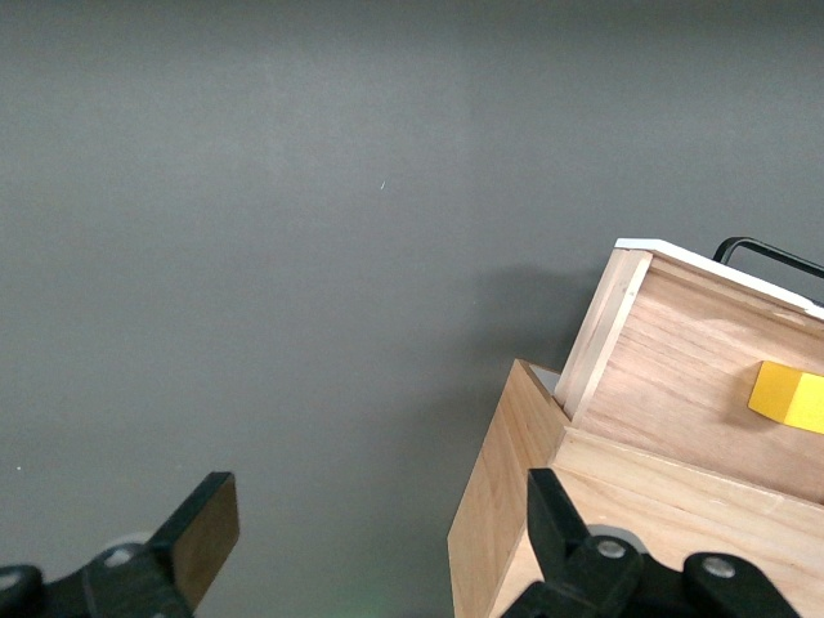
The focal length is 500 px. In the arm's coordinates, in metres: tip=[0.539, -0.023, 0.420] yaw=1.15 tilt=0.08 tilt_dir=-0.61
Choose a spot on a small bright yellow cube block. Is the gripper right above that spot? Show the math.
Small bright yellow cube block: at (788, 395)
Going straight down, the gripper lands at: (413, 306)
Offset right in the picture ≈ 0.327 m
Offset up in the picture ≈ -0.057 m
Picture right, in the arm's axes = (cos(yaw), sin(yaw)) = (cos(1.15), sin(1.15)) = (0.408, 0.913)
Picture up, in the arm's axes = (-sin(yaw), cos(yaw)) = (-0.913, 0.408)
Move = offset right · picture right + offset up · picture up = 0.327 · (0.408, 0.913) + (-0.057) · (-0.913, 0.408) = (0.185, 0.275) m
Goal = tip + move = (0.539, -0.023) + (0.185, 0.275) = (0.724, 0.252) m
Length of the move = √(0.185² + 0.275²) = 0.331 m
Lined up (within 0.02 m)? 0.331 ≥ 0.02, so no
